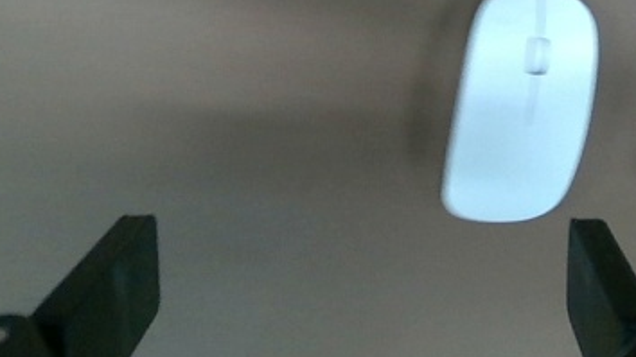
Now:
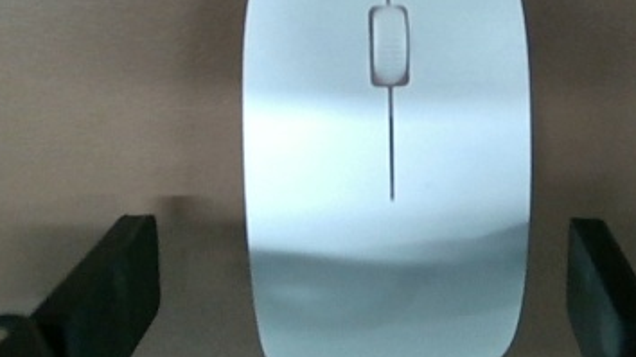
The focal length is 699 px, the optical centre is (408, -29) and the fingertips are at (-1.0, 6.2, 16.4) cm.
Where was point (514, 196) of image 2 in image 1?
[576, 134]
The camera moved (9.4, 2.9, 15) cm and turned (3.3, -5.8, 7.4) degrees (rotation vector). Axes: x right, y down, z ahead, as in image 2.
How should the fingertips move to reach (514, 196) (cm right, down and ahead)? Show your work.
Match in image 1: (576, 134)
Lens distortion: small
Without the rotation = (576, 134) rotated by (-3.3, 5.8, -7.4) degrees = (679, 154)
Shift in x = 679 - 514 = 165 px
Pixels from centre = 679 - 408 = 271 px
Depth = (focal length * move right - pixels from centre * move ahead) / shift = (699 * 9.4 - 271 * 15) / 165 = (6570.6 - 4065) / 165 = 2505.6 / 165 = 15.2 cm
Right of the camera = (x - centre x) * depth / focal length = (514 - 408) * 15.2 / 699 = 2.3 cm
Down from the camera = (y - centre y) * depth / focal length = (196 - (-29)) * 15.2 / 699 = 4.9 cm
Offset = (right, down, depth) - fingertips = (2.3, 4.9, 15.2) - (-1.0, 6.2, 16.4) = (3.3, -1.3, -1.2) cm
Between the fingers? maybe
